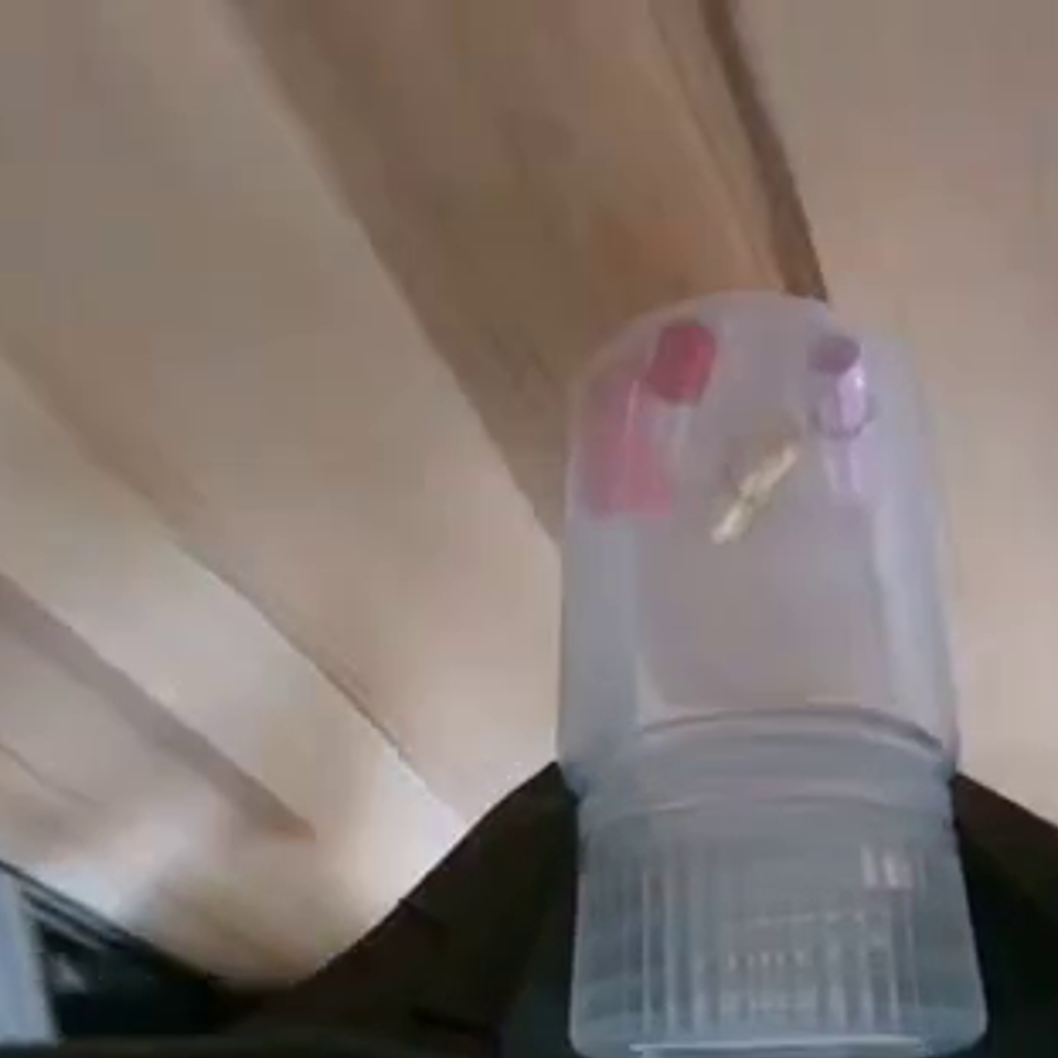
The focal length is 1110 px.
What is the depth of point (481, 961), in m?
0.067
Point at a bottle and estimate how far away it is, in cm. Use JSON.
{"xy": [760, 736], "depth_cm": 8.6}
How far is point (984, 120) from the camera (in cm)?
9.5
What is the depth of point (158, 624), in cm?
16.8
